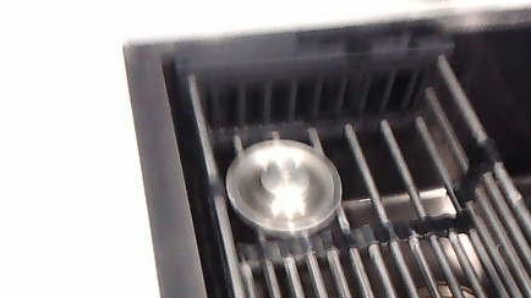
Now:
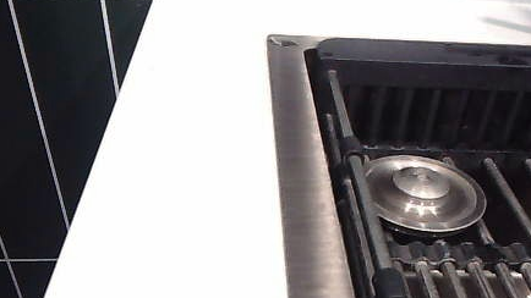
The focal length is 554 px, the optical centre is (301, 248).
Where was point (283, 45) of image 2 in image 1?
[139, 50]
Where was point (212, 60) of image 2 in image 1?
[70, 82]
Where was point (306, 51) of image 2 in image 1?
[163, 56]
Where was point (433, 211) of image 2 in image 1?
[297, 206]
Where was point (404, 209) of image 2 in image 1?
[271, 207]
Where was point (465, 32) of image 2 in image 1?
out of view
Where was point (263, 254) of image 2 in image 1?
out of view
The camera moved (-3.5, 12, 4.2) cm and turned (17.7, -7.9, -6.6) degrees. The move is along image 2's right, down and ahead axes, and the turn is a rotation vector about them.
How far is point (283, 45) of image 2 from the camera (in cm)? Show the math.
Same point in image 1: (139, 50)
Lens distortion: small
Corrected for the turn = (139, 50) rotated by (-17.7, 7.9, 6.6) degrees = (239, 220)
Shift in y = 220 - 45 = 175 px
Pixels from centre = 220 - 248 = -28 px
Depth = (focal length × move down - pixels from centre × move ahead) / shift = (554 × 12 - (-28) × 4.2) / 175 = (6648 - (-117.6)) / 175 = 6765.6 / 175 = 38.7 cm
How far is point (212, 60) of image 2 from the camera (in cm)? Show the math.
Same point in image 1: (70, 82)
Lens distortion: small
Corrected for the turn = (70, 82) rotated by (-17.7, 7.9, 6.6) degrees = (173, 242)
Shift in y = 242 - 60 = 182 px
Pixels from centre = 242 - 248 = -6 px
Depth = (focal length × move down - pixels from centre × move ahead) / shift = (554 × 12 - (-6) × 4.2) / 182 = (6648 - (-25.2)) / 182 = 6673.2 / 182 = 36.7 cm
